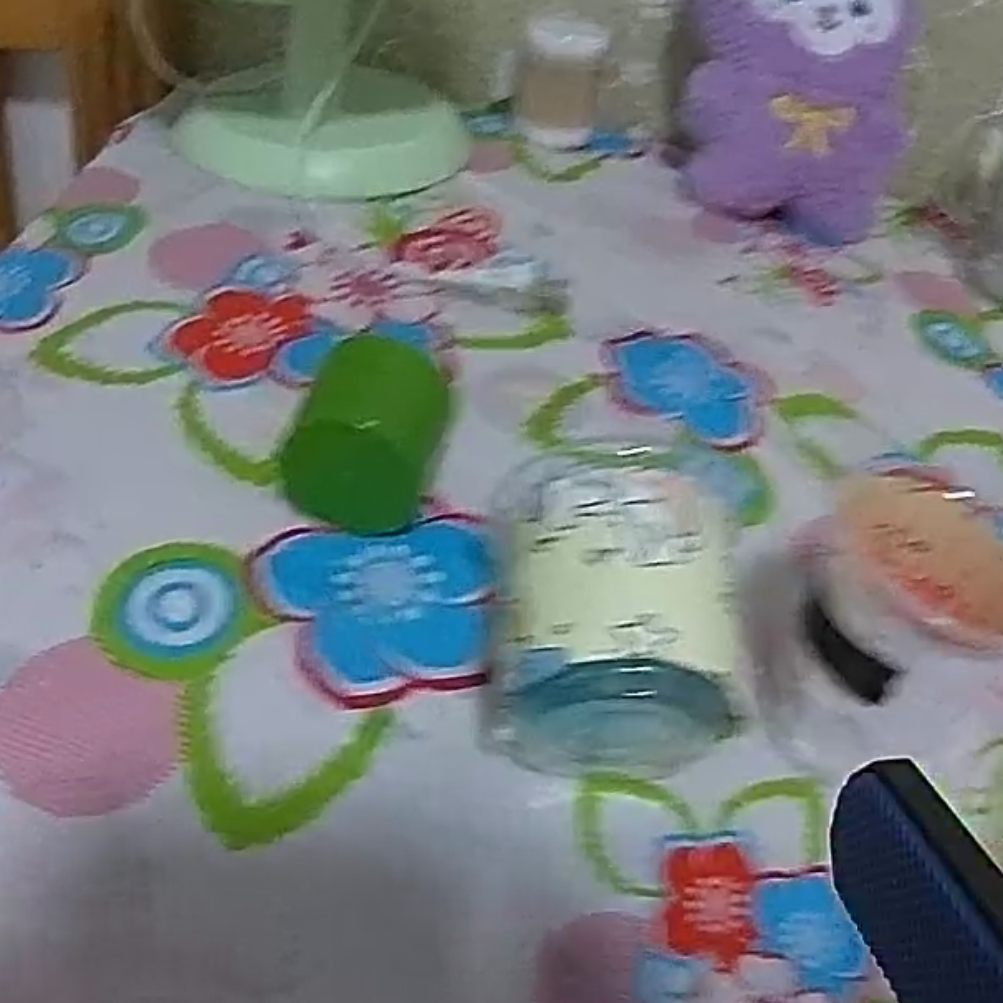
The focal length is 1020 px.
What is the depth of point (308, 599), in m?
0.319
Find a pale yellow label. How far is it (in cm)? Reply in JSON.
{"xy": [618, 609], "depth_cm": 24.6}
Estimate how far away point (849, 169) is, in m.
0.534
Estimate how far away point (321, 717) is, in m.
0.286
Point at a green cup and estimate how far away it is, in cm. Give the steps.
Location: (364, 432)
Opposite edges: (329, 524), (416, 329)
Size in the image = √((416 - 329)² + (524 - 329)²) = 214 px
Physical size ≈ 7.2 cm
Depth = focal length × physical size / size in the image = 1020 × 7.2 / 214 = 34.3 cm
